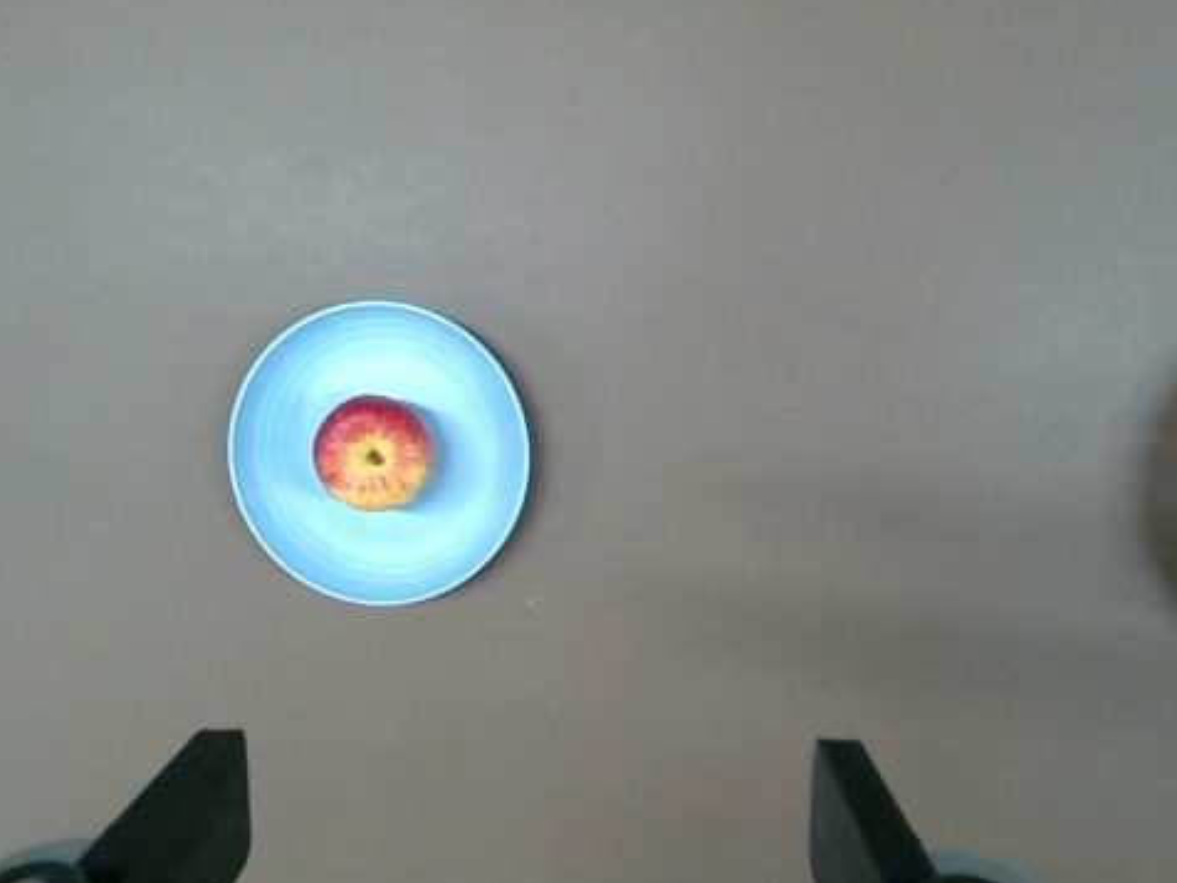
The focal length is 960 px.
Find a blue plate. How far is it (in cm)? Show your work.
Pixel: (399, 557)
Edge pixels: (378, 302), (378, 604)
Size in pixels = 604 − 302 = 302 px
Physical size ≈ 19.8 cm
Depth = focal length × physical size ÷ size in pixels = 960 × 19.8 ÷ 302 = 62.9 cm
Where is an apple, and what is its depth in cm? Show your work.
Pixel: (372, 441)
Edge pixels: (315, 453), (431, 453)
Size in pixels = 431 − 315 = 116 px
Physical size ≈ 6.9 cm
Depth = focal length × physical size ÷ size in pixels = 960 × 6.9 ÷ 116 = 57.1 cm
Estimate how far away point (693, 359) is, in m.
0.63
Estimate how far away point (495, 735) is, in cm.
66.3
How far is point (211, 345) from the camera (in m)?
0.65
